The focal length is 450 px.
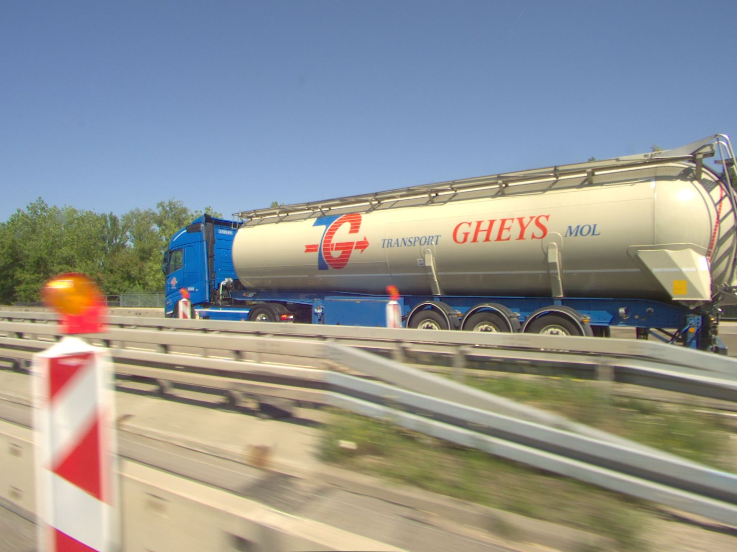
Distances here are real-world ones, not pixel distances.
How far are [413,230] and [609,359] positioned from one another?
5864 millimetres

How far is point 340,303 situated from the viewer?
11605mm

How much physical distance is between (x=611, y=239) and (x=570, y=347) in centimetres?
379

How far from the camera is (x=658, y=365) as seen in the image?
17.4 ft

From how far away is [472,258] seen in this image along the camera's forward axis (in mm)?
9716

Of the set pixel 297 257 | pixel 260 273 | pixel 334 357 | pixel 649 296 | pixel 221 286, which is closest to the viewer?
pixel 334 357

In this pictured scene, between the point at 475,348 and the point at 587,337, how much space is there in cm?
141

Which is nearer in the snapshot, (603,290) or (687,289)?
(687,289)

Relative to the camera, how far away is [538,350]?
578cm

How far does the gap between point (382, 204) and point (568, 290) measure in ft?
15.5

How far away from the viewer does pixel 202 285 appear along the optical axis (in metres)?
14.7

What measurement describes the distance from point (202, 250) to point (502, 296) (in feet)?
32.2

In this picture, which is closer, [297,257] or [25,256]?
[297,257]

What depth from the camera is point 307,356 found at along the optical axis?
4.62 meters

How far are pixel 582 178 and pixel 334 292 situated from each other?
6495 mm

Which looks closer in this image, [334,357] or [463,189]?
[334,357]

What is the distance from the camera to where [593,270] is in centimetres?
857

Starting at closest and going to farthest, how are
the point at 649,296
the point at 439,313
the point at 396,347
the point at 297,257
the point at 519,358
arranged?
the point at 519,358, the point at 396,347, the point at 649,296, the point at 439,313, the point at 297,257

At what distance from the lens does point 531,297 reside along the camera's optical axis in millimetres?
9850

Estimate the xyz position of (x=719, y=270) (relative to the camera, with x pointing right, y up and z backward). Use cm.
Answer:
(557, 8, -753)

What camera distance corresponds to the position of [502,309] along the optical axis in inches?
386

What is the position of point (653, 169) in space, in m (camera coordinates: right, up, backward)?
(5.06, 1.82, -8.40)

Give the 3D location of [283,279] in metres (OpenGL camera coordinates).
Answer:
(-2.52, -0.11, -13.16)
